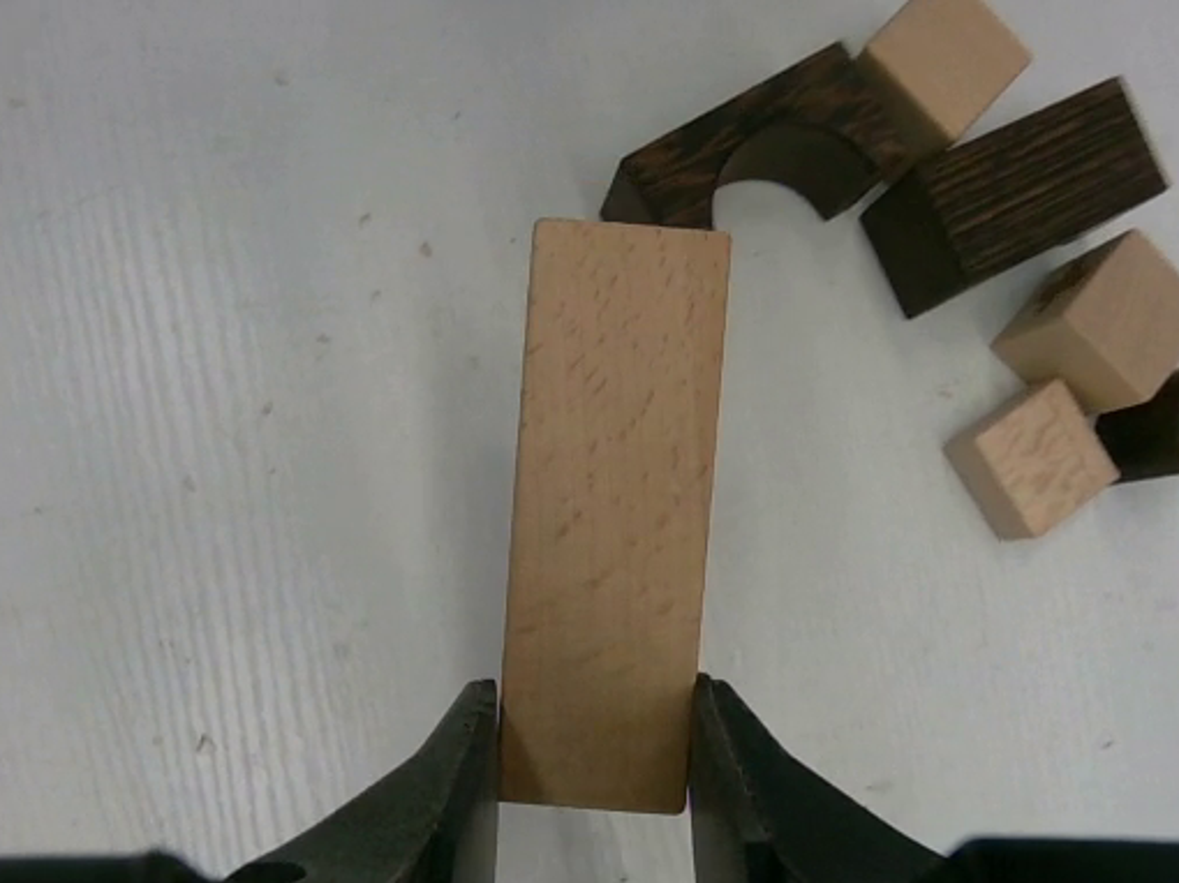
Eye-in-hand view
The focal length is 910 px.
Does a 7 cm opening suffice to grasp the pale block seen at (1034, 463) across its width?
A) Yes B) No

A

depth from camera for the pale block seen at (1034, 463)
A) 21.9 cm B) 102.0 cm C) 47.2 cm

A

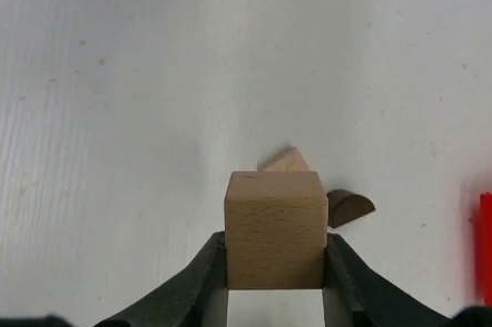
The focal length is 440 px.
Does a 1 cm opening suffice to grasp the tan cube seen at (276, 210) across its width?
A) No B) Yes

A

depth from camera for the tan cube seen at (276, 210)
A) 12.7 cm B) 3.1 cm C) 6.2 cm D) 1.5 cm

A

